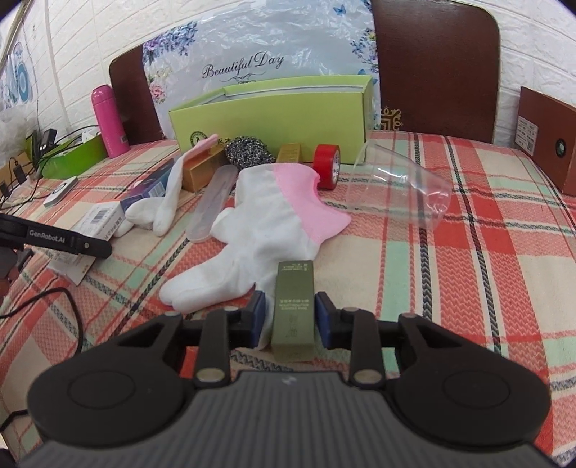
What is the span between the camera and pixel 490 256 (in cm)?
17.4

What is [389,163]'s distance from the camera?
20.4cm

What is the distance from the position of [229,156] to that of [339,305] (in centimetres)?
23.4

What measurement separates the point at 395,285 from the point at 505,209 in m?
0.169

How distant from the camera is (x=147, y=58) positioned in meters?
0.446

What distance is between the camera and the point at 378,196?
0.237 m

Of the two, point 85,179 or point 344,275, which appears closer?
point 344,275

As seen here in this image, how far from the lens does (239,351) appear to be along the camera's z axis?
143mm

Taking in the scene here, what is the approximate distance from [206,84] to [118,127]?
287 millimetres

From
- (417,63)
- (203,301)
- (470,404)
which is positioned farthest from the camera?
(417,63)

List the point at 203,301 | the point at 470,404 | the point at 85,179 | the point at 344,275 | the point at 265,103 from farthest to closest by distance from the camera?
1. the point at 85,179
2. the point at 265,103
3. the point at 344,275
4. the point at 203,301
5. the point at 470,404

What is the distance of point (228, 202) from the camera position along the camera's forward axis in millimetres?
281

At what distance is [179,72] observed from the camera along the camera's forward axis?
1.484ft

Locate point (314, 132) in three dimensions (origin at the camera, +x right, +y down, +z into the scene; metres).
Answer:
(0.030, -0.117, 0.297)

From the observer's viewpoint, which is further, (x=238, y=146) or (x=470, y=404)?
(x=238, y=146)

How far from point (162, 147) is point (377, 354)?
568 mm

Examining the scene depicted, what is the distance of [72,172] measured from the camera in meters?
0.496

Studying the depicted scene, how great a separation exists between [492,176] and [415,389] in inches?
12.59

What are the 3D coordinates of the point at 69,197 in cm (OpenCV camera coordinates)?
(-43.9, -7.1, 40.0)

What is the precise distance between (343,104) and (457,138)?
22.9 centimetres

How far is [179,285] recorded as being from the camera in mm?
164

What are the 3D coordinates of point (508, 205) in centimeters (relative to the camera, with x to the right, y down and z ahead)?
(23.5, -2.9, 21.4)
